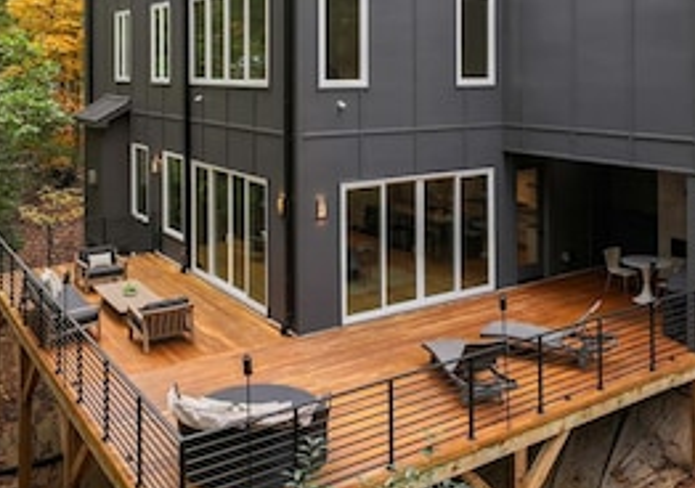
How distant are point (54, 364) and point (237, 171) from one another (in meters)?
3.61

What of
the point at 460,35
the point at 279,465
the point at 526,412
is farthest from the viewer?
the point at 460,35

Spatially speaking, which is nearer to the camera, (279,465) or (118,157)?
(279,465)

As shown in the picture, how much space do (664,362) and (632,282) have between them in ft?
8.56

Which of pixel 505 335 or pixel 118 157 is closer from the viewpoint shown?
pixel 505 335

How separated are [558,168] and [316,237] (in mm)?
4037

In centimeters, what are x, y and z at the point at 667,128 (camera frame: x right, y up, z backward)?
(376, 137, -872)

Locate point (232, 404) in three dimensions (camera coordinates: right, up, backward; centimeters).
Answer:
(-92, -127, -653)

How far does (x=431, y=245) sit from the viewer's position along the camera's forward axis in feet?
35.3

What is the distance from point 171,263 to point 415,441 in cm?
755

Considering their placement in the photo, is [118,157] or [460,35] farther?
[118,157]

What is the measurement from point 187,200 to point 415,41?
4854 mm

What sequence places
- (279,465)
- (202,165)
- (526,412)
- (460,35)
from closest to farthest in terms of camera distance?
(279,465)
(526,412)
(460,35)
(202,165)

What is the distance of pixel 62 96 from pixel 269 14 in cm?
1270

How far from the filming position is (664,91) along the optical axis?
342 inches

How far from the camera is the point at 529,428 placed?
23.9 feet

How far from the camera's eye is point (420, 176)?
410 inches

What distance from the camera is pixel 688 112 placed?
27.7ft

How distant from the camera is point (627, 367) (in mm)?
8446

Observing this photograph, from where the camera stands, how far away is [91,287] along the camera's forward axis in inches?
471

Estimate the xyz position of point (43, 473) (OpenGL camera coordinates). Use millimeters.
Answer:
(-4313, -3220, -11772)

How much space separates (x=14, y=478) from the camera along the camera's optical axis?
39.3ft

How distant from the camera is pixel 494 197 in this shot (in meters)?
11.1
